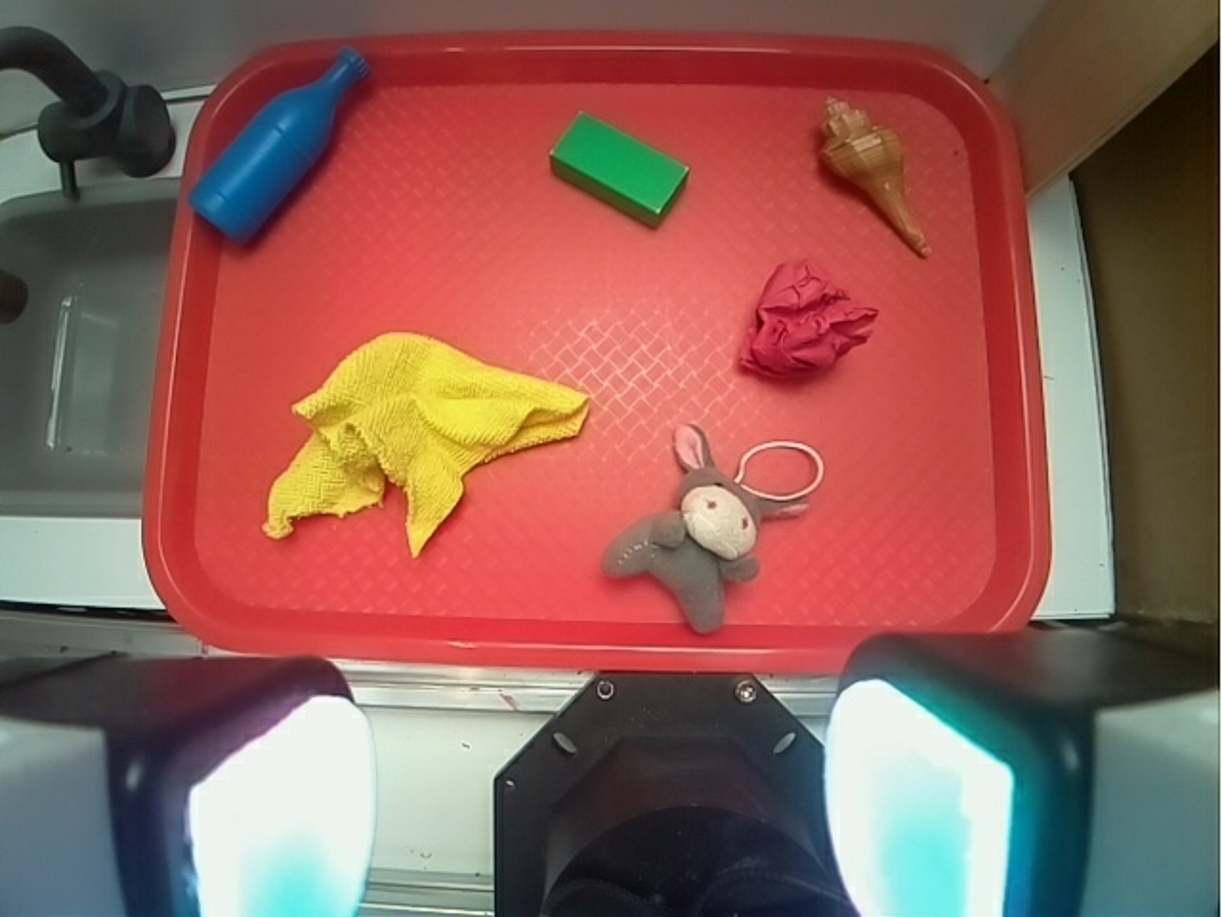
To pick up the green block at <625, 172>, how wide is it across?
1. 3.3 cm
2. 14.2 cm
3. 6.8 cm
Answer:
1
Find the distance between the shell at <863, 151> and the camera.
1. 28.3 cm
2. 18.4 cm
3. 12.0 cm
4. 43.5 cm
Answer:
1
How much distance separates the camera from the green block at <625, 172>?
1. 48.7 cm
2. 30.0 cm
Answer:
2
